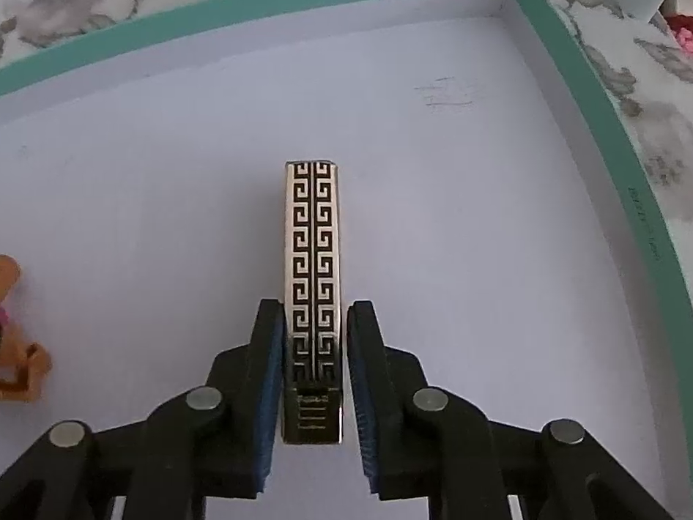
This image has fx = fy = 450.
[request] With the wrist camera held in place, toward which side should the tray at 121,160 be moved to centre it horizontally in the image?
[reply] right
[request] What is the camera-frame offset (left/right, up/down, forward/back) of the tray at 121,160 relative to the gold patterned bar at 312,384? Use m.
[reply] left by 0.072 / up by 0.062 / forward by 0.050
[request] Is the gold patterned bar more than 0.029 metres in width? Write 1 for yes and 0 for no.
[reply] 0
